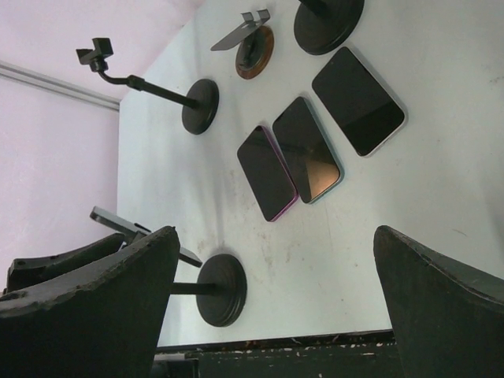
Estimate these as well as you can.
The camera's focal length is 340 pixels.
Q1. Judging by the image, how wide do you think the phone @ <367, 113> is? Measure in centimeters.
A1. 6.7 centimetres

